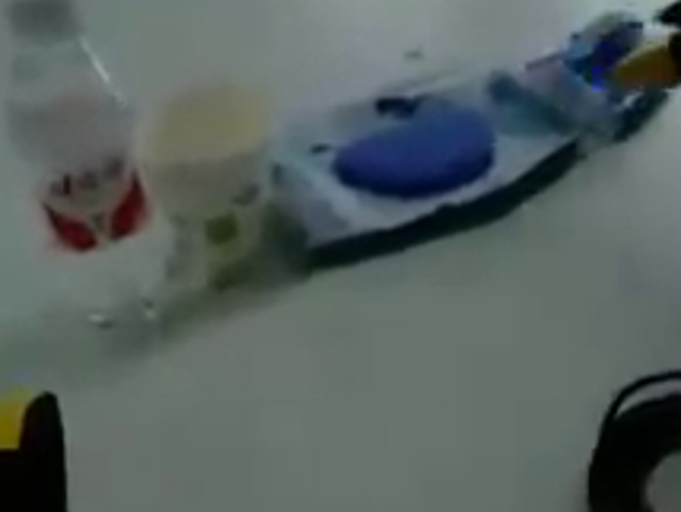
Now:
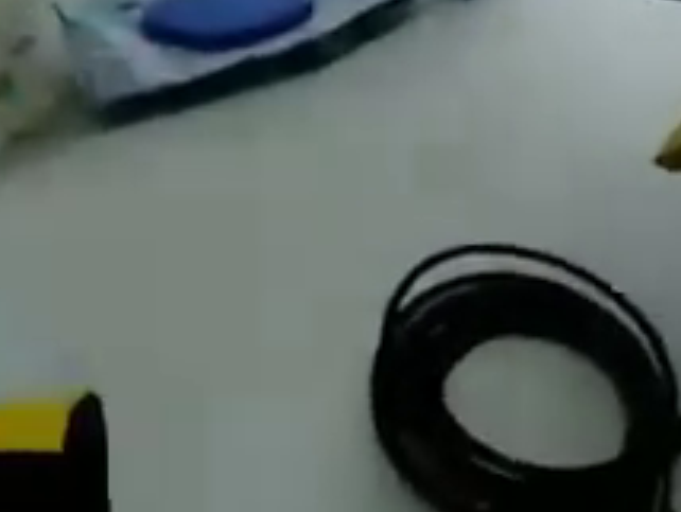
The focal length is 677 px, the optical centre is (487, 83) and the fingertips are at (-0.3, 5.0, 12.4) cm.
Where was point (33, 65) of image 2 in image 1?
[253, 212]
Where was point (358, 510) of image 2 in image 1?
out of view
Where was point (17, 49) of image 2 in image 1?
[243, 198]
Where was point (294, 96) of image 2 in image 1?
[481, 243]
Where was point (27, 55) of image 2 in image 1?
[250, 204]
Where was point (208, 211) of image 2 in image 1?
[424, 349]
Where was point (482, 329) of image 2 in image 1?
[673, 441]
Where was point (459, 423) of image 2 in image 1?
out of view
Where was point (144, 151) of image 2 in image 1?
[350, 295]
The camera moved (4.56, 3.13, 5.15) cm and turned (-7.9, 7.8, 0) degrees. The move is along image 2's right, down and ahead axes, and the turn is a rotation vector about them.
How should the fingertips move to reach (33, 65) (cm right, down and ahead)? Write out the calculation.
Match in image 1: (253, 212)
Lens distortion: too large to triangulate
Depth by eye ≈ 26.8 cm
Right of the camera ≈ -21.5 cm
Down from the camera ≈ -0.9 cm
From the fingertips = (right, down, depth) - fingertips = (-21.5, -0.9, 26.8) - (-0.3, 5.0, 12.4) = (-21.2, -5.9, 14.4) cm
Between the fingers? no
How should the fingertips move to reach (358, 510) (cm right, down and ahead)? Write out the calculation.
Match in image 1: out of view, so can't triangulate
Depth by eye ≈ 17.9 cm
Right of the camera ≈ -4.1 cm
Down from the camera ≈ 13.4 cm
From the fingertips = (right, down, depth) - fingertips = (-4.1, 13.4, 17.9) - (-0.3, 5.0, 12.4) = (-3.8, 8.4, 5.5) cm
Between the fingers? no
